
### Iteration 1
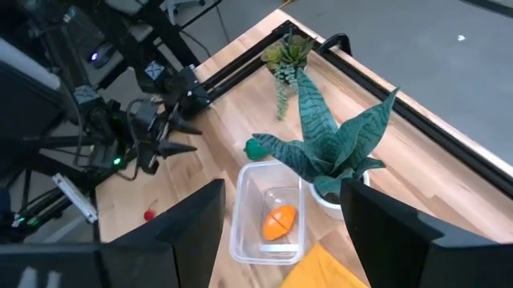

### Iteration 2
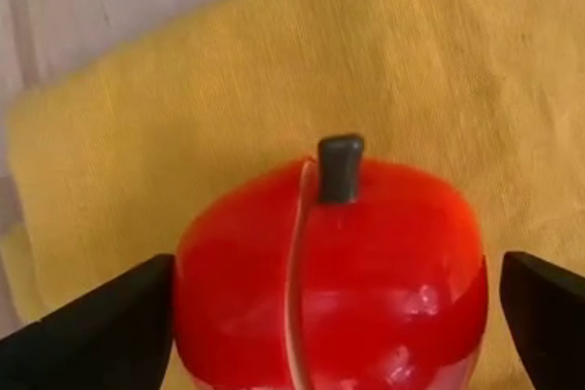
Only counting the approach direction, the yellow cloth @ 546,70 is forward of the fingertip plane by 1.9 centimetres.
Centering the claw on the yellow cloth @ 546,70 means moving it 4.3 centimetres right and 3.9 centimetres up.

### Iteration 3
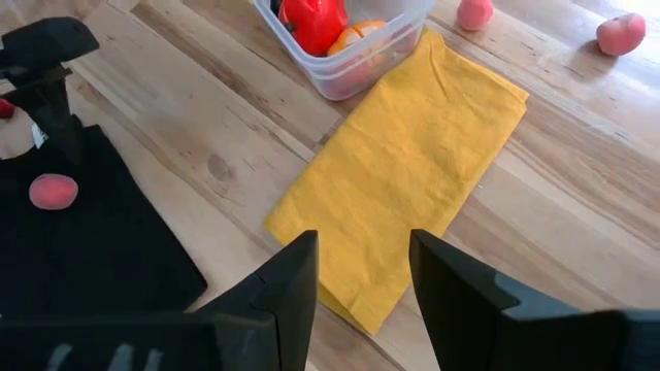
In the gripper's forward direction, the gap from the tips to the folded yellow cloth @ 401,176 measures 16.8 centimetres.

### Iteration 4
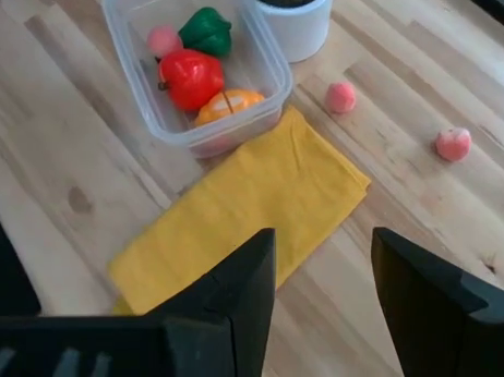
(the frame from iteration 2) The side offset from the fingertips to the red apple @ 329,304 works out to 0.5 centimetres left.
